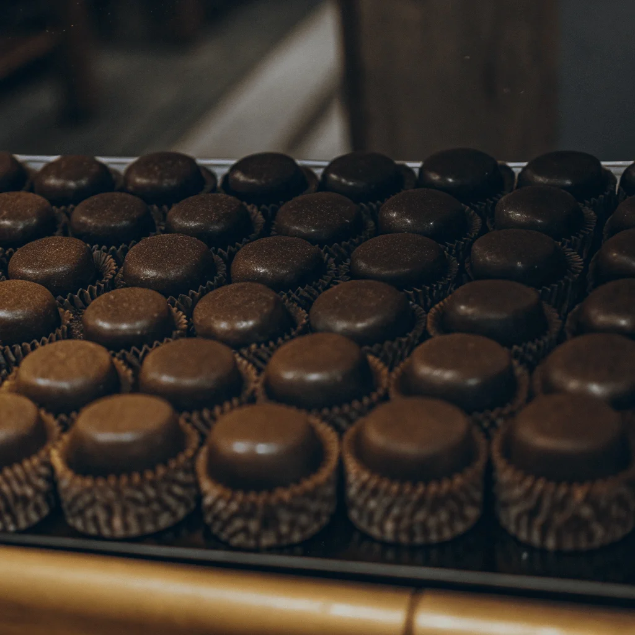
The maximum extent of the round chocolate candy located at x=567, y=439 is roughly 2.7 centimetres.
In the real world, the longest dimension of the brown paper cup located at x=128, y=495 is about 3.3 centimetres.
